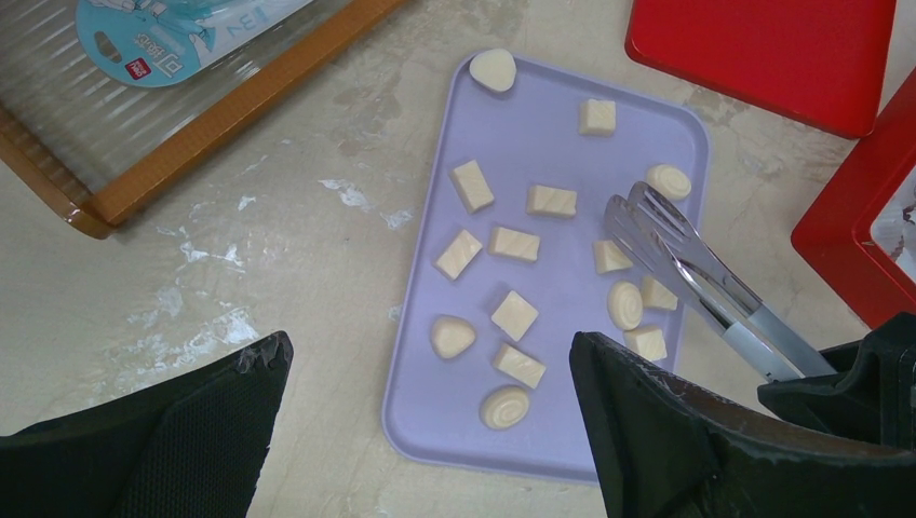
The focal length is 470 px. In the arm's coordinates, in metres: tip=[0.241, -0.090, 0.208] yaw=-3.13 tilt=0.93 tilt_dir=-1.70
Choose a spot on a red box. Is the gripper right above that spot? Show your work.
Red box: at (831, 236)
Where the gripper would land: (403, 321)
Offset right in the image ≈ 0.337 m
Offset up in the image ≈ 0.067 m
Image right, in the arm's axes = (cos(yaw), sin(yaw)) = (cos(-3.13), sin(-3.13)) = (-1.000, -0.012)
Image up, in the arm's axes = (-sin(yaw), cos(yaw)) = (0.012, -1.000)
Move = offset right * image right + offset up * image up = 0.337 * (-1.000, -0.012) + 0.067 * (0.012, -1.000) = (-0.336, -0.071) m
Target = tip + move = (0.241, -0.090) + (-0.336, -0.071) = (-0.095, -0.161) m
Distance to move = sqrt((-0.336)^2 + (-0.071)^2) = 0.343 m
Lined up (within 0.02 m)? 0.343 >= 0.02, so no
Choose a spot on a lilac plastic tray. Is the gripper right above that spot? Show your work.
Lilac plastic tray: at (510, 130)
Where the gripper would land: (403, 321)
Offset right in the image ≈ 0.079 m
Offset up in the image ≈ 0.145 m
Image right, in the arm's axes = (cos(yaw), sin(yaw)) = (cos(-3.13), sin(-3.13)) = (-1.000, -0.012)
Image up, in the arm's axes = (-sin(yaw), cos(yaw)) = (0.012, -1.000)
Move = offset right * image right + offset up * image up = 0.079 * (-1.000, -0.012) + 0.145 * (0.012, -1.000) = (-0.077, -0.146) m
Target = tip + move = (0.241, -0.090) + (-0.077, -0.146) = (0.164, -0.236) m
Distance to move = sqrt((-0.077)^2 + (-0.146)^2) = 0.165 m
Lined up (within 0.02 m)? 0.165 >= 0.02, so no
